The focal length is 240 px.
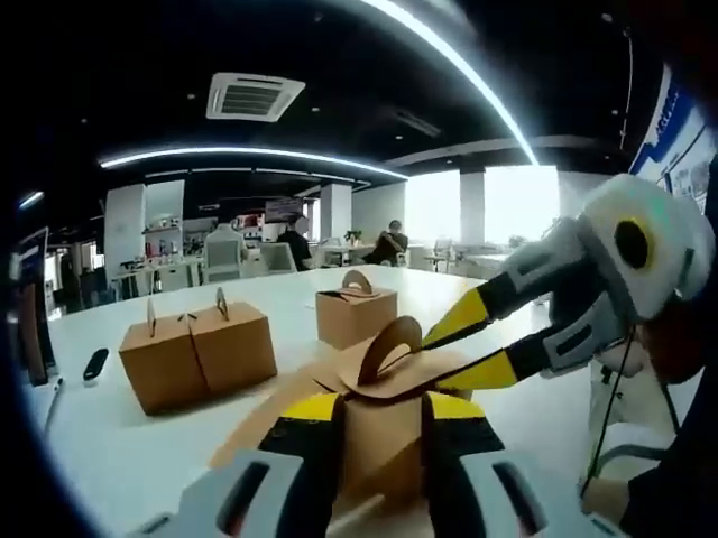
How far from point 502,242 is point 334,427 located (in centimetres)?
454.6

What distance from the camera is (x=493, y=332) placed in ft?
1.35

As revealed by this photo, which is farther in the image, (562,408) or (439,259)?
(439,259)

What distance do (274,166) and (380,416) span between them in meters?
5.37

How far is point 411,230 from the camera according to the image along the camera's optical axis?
17.325 feet

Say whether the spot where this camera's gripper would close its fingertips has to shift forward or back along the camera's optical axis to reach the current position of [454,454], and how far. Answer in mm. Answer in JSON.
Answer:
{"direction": "back", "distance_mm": 65}

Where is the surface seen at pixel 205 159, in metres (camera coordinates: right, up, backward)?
(-3.128, 2.361, -3.027)

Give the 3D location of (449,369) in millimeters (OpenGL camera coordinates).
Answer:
(47, -52, -141)

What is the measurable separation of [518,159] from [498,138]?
626 millimetres

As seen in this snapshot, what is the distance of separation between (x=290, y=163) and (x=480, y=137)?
369.1 centimetres

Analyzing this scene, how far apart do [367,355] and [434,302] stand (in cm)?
52.1

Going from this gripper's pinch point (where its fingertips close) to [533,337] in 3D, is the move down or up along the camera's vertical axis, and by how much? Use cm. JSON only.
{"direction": "up", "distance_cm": 2.3}

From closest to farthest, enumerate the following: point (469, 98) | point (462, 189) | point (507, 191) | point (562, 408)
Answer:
point (562, 408) → point (469, 98) → point (507, 191) → point (462, 189)

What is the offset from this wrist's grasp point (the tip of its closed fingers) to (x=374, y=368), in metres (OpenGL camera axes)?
(0.001, 0.003, -0.010)

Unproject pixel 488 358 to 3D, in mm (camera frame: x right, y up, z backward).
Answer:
(62, -39, -116)

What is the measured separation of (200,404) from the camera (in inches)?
7.52

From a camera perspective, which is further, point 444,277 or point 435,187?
point 435,187

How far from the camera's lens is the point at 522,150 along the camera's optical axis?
2963 mm

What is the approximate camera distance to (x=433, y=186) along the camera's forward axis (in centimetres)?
472.1

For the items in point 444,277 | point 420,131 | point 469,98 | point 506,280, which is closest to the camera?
point 506,280

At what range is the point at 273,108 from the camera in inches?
71.56

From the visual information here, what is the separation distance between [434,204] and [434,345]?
16.840ft

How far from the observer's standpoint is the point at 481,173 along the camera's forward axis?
12.806 feet

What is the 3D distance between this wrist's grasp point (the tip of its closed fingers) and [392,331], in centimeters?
3.2

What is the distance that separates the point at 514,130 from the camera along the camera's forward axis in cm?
212.9

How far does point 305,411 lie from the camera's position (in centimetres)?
8.9

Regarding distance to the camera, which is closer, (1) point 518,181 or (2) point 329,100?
(2) point 329,100
